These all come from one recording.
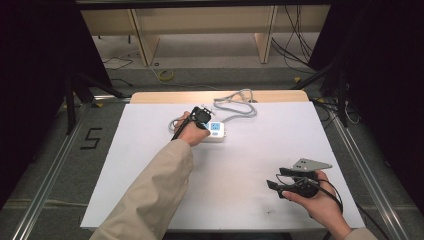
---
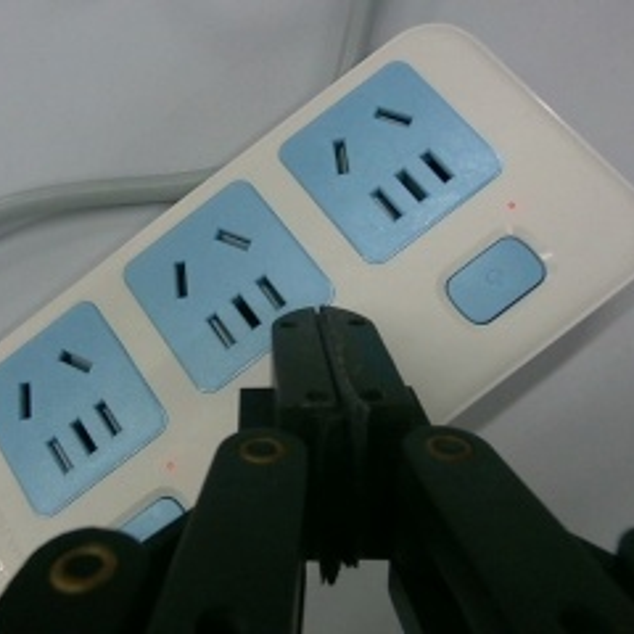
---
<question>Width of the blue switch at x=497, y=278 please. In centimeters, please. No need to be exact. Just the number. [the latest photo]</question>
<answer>1</answer>
